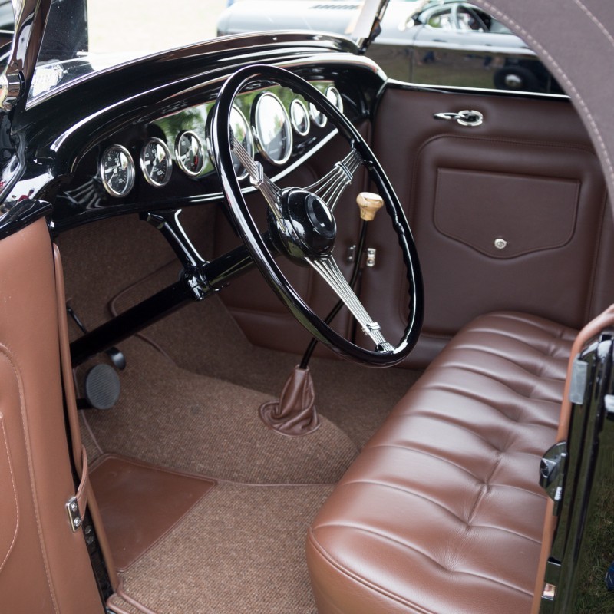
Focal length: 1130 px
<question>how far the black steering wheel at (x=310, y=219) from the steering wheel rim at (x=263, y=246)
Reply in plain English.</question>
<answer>The Euclidean distance from the black steering wheel at (x=310, y=219) to the steering wheel rim at (x=263, y=246) measures 0.09m.</answer>
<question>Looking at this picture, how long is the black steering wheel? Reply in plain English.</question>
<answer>The real-world length of the black steering wheel comes to approximately 0.41m.</answer>
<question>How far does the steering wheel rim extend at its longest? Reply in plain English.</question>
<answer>A ruler laid along the steering wheel rim would read about 0.41m.</answer>
